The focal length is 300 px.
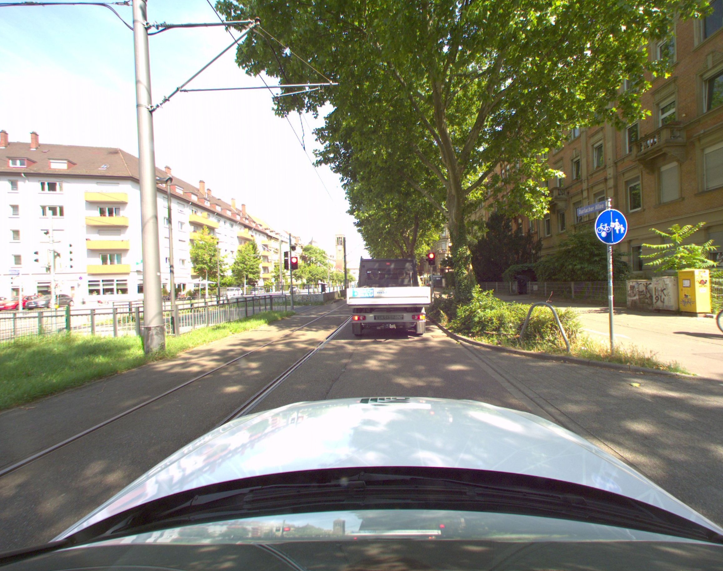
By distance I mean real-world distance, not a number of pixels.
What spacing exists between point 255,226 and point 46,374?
79.0 metres

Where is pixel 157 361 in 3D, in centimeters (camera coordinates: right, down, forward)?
(-412, 152, 650)

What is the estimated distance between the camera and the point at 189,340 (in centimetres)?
817

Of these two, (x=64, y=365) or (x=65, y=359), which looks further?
(x=65, y=359)

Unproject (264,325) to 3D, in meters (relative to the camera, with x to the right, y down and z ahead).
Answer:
(-3.53, 1.47, 11.56)

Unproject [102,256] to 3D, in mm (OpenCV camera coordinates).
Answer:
(-33457, -3733, 41883)

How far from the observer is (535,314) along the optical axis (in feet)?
21.1

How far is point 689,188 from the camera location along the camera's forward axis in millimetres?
13926

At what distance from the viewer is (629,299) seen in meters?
10.4

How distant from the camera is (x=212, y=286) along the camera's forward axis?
5185cm

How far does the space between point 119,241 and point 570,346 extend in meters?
47.2

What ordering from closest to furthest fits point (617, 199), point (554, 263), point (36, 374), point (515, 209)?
point (36, 374) < point (515, 209) < point (554, 263) < point (617, 199)

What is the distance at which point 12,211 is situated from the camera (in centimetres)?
3817

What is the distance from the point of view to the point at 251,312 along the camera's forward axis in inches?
542

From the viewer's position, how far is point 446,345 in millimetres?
7069

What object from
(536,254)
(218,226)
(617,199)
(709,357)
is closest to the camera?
(709,357)

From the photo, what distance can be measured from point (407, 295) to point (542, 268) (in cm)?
1410

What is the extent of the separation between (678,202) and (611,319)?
37.9 ft

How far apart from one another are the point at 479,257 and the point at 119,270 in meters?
41.7

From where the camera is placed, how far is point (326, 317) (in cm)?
1398

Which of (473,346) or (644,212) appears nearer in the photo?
(473,346)

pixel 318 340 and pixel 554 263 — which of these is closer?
pixel 318 340

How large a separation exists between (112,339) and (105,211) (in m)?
41.1
